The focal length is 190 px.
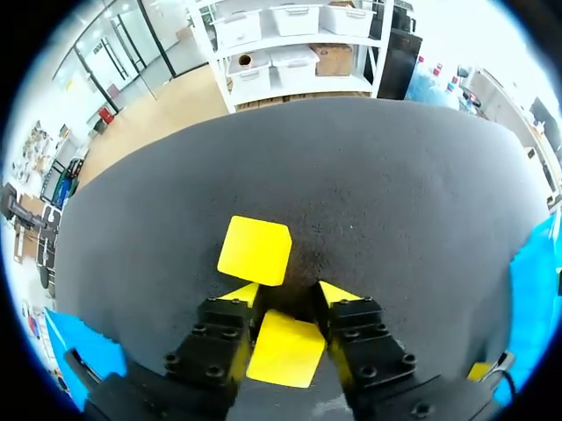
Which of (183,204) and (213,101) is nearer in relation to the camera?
(183,204)

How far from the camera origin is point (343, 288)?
0.336 ft

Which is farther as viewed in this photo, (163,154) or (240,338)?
(163,154)

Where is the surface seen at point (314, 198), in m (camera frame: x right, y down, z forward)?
(0.017, -0.011, 0.125)

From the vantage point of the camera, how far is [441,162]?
129 mm

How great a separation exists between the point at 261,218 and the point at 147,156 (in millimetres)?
169

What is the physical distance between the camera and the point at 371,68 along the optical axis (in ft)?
3.396

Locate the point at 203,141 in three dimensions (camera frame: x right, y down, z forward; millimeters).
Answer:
(-85, -71, 157)

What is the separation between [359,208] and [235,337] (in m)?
0.106

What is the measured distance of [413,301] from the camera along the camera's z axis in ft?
0.304

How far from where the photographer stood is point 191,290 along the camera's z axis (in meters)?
0.108

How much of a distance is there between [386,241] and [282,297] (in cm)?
7.6

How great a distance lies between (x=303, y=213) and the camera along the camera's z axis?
122mm

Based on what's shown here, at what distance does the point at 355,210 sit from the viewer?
120mm

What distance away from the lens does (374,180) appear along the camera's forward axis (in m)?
0.127

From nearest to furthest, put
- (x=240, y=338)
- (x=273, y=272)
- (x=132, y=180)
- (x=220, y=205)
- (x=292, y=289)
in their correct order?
1. (x=240, y=338)
2. (x=273, y=272)
3. (x=292, y=289)
4. (x=220, y=205)
5. (x=132, y=180)

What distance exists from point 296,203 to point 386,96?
1.647 m
